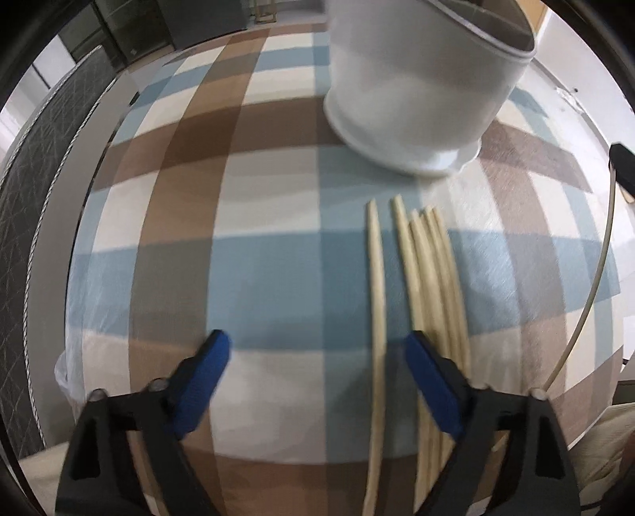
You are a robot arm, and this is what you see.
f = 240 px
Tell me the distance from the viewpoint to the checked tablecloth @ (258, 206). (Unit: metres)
Depth: 0.140 m.
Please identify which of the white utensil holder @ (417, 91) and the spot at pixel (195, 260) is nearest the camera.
The white utensil holder @ (417, 91), by the look of it.
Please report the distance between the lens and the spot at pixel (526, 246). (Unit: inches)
Somewhere near 5.0 in.
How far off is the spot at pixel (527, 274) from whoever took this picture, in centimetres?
12.2 cm or so.
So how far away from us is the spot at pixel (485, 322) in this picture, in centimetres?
Depth: 11.6 cm.
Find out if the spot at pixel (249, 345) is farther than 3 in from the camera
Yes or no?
yes
